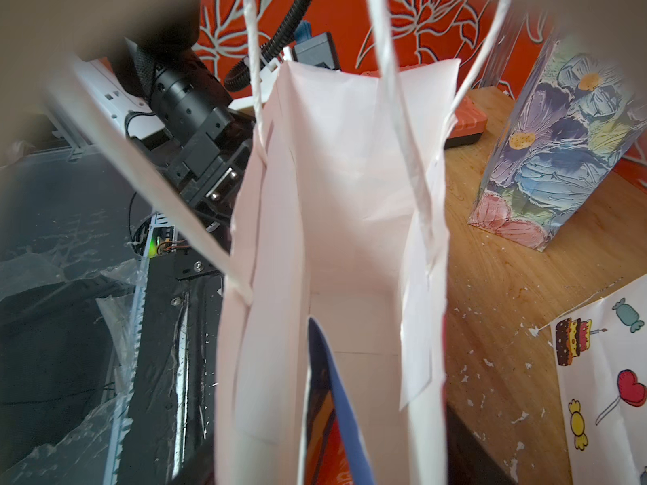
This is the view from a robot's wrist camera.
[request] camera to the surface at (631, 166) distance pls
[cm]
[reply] 48.7 cm
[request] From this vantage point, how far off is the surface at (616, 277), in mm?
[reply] 363 mm
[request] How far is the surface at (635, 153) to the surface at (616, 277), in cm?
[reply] 29.2 cm
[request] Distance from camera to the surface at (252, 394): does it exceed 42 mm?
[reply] yes
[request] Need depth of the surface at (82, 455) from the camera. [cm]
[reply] 27.9 cm
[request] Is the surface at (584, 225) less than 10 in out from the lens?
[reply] no
